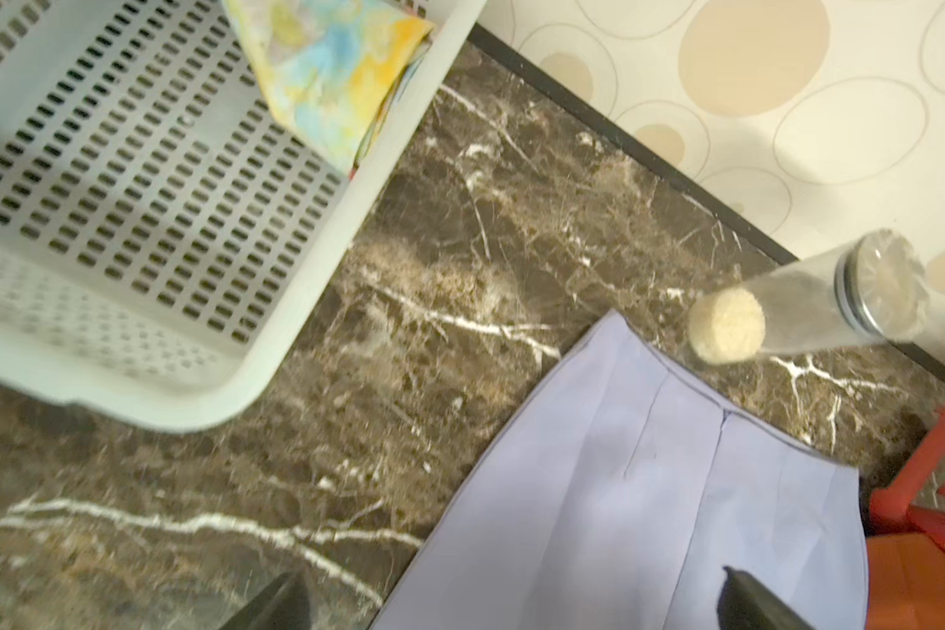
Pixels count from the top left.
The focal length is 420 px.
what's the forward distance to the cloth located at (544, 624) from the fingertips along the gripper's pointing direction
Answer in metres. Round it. Still 0.14 metres.
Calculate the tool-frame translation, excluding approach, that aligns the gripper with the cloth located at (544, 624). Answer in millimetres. It's 25 millimetres right and 231 millimetres down.
